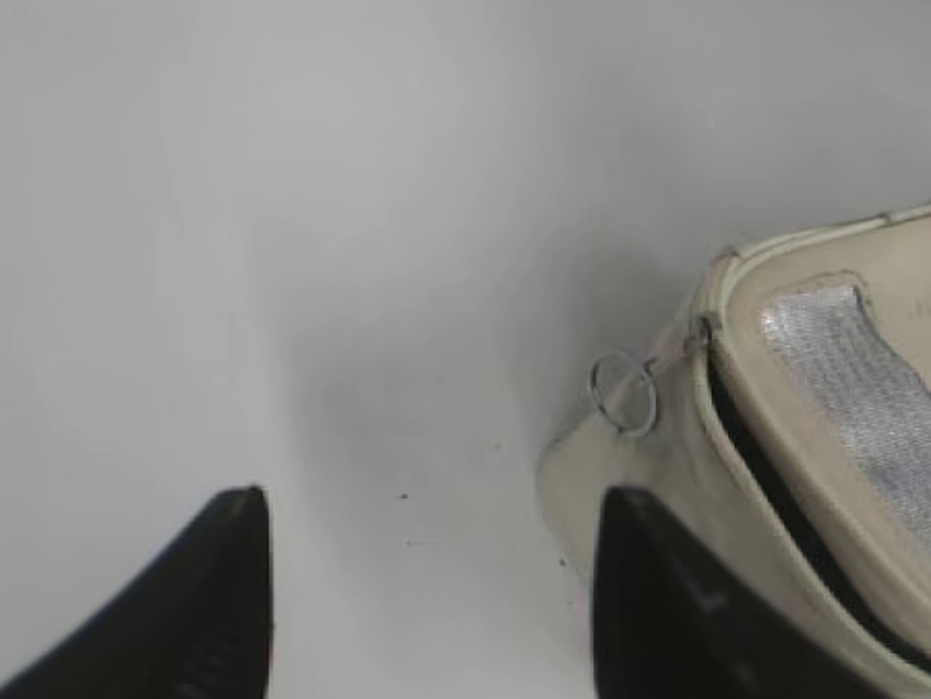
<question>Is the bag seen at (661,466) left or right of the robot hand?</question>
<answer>Right.</answer>
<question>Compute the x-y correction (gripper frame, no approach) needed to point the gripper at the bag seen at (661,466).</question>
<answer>Right 7.5 cm; down 9.3 cm.</answer>
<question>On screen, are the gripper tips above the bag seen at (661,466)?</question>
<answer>No.</answer>
